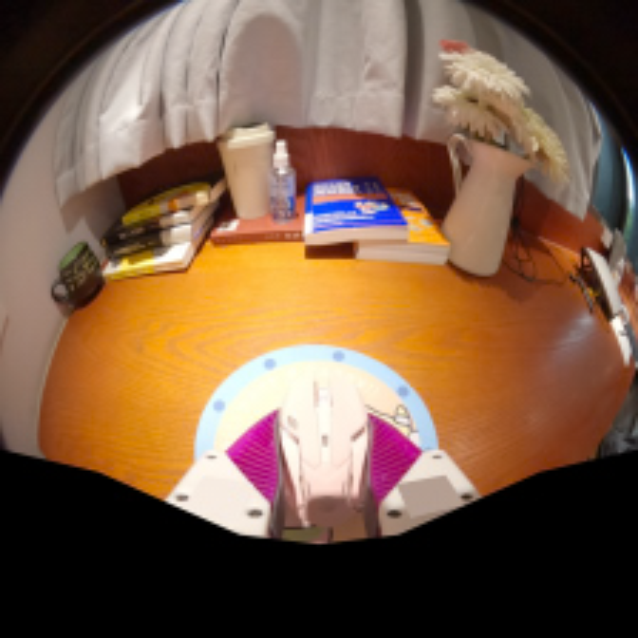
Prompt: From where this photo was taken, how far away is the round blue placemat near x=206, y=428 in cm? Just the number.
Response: 19.7

